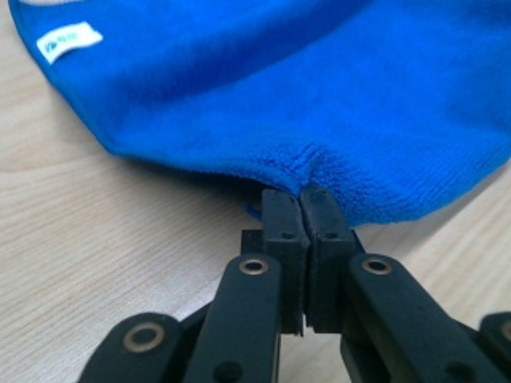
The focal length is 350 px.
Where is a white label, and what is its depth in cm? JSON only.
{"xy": [74, 35], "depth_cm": 20.7}
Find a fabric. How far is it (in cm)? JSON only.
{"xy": [366, 98], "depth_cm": 20.4}
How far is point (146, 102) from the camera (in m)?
0.187
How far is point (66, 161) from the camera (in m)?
0.163
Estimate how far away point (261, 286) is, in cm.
6.6
